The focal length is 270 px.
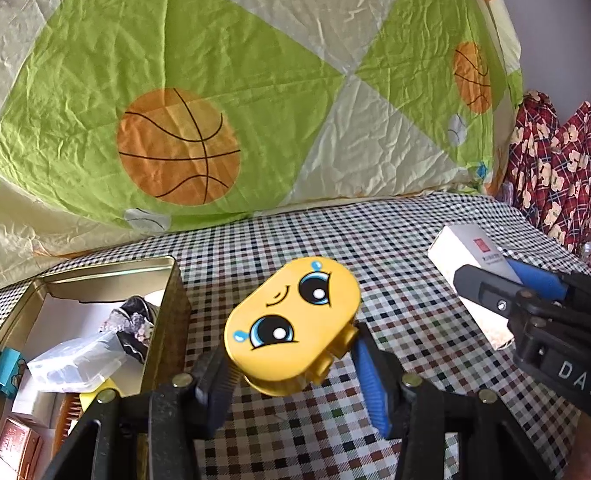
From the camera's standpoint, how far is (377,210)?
0.404 meters

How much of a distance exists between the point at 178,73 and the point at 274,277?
28.7 cm

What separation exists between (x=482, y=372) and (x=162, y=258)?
282 mm

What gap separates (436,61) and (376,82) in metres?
0.152

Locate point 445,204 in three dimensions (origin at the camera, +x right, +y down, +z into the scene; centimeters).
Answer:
(26.6, -6.8, 41.8)

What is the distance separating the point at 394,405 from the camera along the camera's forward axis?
0.064m

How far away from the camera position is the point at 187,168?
306mm

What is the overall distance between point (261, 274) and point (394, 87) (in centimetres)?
34.4

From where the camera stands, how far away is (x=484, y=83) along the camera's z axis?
382 mm

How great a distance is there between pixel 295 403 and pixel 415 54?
49.6 cm

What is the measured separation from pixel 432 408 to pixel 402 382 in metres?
0.015

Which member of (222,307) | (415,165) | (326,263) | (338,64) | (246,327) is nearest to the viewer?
(246,327)

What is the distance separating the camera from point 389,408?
2.51 inches

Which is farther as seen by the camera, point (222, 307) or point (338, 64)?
point (338, 64)

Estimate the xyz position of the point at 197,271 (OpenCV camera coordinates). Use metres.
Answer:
(-0.112, 0.034, 0.289)

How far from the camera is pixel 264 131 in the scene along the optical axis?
1.056ft

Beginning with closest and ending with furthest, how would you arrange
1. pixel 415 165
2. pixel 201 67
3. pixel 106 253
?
pixel 201 67
pixel 106 253
pixel 415 165

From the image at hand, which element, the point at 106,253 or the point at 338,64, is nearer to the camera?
the point at 338,64

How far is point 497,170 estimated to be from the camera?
0.534 m

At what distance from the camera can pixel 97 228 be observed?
312mm

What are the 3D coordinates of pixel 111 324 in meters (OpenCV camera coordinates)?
(-0.143, 0.062, 0.163)

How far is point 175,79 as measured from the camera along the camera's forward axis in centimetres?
25.2
